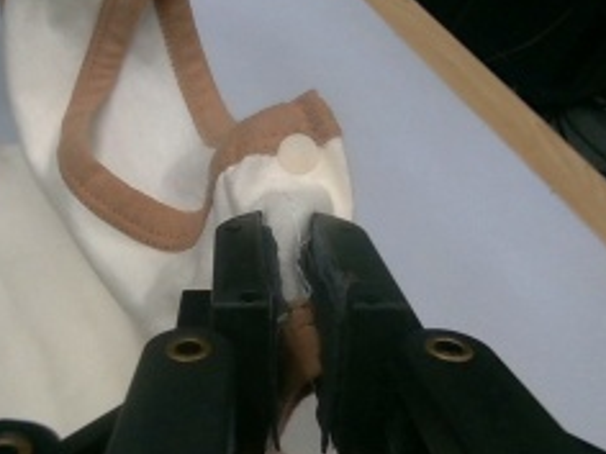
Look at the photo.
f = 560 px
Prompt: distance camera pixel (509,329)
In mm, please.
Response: Estimated at 335 mm.

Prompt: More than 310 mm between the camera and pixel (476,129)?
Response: yes

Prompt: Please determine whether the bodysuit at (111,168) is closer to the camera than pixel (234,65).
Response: yes

